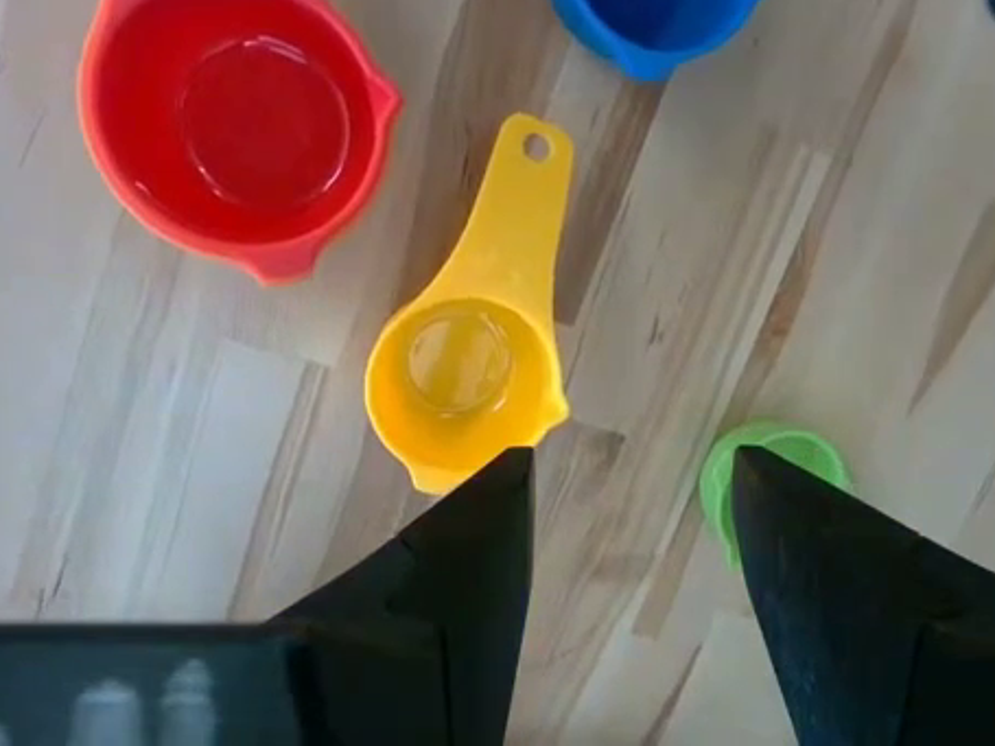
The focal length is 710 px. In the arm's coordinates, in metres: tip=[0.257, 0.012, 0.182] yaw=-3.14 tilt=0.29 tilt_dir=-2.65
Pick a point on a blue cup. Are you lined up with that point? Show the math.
Blue cup: at (652, 12)
Going straight down, the gripper lands at: (489, 316)
Gap right in the picture ≈ 0.071 m
Gap up in the picture ≈ 0.118 m
Picture right, in the arm's axes = (cos(yaw), sin(yaw)) = (cos(-3.14), sin(-3.14)) = (-1.000, -0.002)
Picture up, in the arm's axes = (-sin(yaw), cos(yaw)) = (0.002, -1.000)
Move = gap right × picture right + gap up × picture up = 0.071 × (-1.000, -0.002) + 0.118 × (0.002, -1.000) = (-0.071, -0.118) m
Target = tip + move = (0.257, 0.012) + (-0.071, -0.118) = (0.186, -0.106) m
Length of the move = √((-0.071)² + (-0.118)²) = 0.138 m
Lined up (within 0.02 m)? 0.138 ≥ 0.02, so no
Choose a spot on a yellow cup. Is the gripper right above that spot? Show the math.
Yellow cup: at (464, 377)
Going straight down, the gripper lands at: (489, 316)
Gap right in the picture ≈ -0.008 m
Gap up in the picture ≈ -0.028 m
Picture right, in the arm's axes = (cos(yaw), sin(yaw)) = (cos(-3.14), sin(-3.14)) = (-1.000, -0.002)
Picture up, in the arm's axes = (-sin(yaw), cos(yaw)) = (0.002, -1.000)
Move = gap right × picture right + gap up × picture up = -0.008 × (-1.000, -0.002) + (-0.028) × (0.002, -1.000) = (0.008, 0.028) m
Target = tip + move = (0.257, 0.012) + (0.008, 0.028) = (0.265, 0.040) m
Length of the move = √(0.008² + 0.028²) = 0.029 m
Lined up (within 0.02 m)? 0.029 ≥ 0.02, so no
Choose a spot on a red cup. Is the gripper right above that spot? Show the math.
Red cup: at (239, 101)
Going straight down, the gripper lands at: (489, 316)
Gap right in the picture ≈ -0.084 m
Gap up in the picture ≈ 0.078 m
Picture right, in the arm's axes = (cos(yaw), sin(yaw)) = (cos(-3.14), sin(-3.14)) = (-1.000, -0.002)
Picture up, in the arm's axes = (-sin(yaw), cos(yaw)) = (0.002, -1.000)
Move = gap right × picture right + gap up × picture up = -0.084 × (-1.000, -0.002) + 0.078 × (0.002, -1.000) = (0.084, -0.078) m
Target = tip + move = (0.257, 0.012) + (0.084, -0.078) = (0.341, -0.066) m
Length of the move = √(0.084² + (-0.078)²) = 0.115 m
Lined up (within 0.02 m)? 0.115 ≥ 0.02, so no
